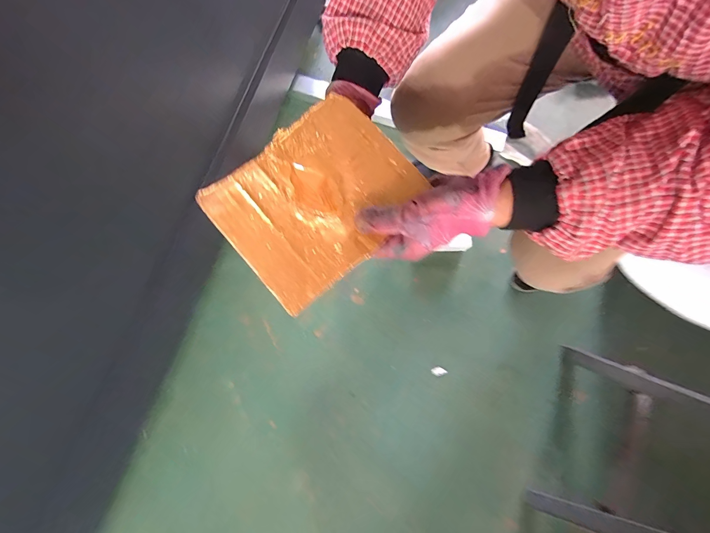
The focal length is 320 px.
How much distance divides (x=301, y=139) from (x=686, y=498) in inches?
29.11

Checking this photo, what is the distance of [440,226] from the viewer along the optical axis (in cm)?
26.6

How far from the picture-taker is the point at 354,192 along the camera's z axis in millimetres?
299

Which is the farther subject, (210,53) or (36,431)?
(210,53)

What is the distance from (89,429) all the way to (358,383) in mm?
492

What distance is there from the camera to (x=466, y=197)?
260 mm

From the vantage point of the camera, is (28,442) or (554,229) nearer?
(554,229)

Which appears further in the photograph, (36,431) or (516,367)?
(516,367)

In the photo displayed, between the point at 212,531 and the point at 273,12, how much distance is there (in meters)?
1.143

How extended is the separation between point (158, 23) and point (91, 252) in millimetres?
418

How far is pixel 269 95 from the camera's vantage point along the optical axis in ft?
2.525

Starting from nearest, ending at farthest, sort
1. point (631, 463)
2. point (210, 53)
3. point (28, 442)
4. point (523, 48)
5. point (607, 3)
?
point (607, 3), point (523, 48), point (28, 442), point (631, 463), point (210, 53)

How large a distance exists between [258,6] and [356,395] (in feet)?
2.980

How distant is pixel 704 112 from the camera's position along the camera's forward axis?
0.775 ft

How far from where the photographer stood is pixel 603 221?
254 millimetres

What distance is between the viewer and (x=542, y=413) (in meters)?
0.653

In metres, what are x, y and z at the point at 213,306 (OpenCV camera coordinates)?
(-0.318, 0.090, 0.719)

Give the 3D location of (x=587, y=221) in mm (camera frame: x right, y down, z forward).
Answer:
(178, -35, 246)

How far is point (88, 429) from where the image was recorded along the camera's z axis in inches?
21.81

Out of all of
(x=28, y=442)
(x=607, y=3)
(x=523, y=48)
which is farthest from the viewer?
(x=28, y=442)

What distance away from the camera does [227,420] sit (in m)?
0.661

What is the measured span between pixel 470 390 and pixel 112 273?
0.715m

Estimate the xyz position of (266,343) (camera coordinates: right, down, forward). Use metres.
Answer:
(-0.201, 0.176, 0.726)
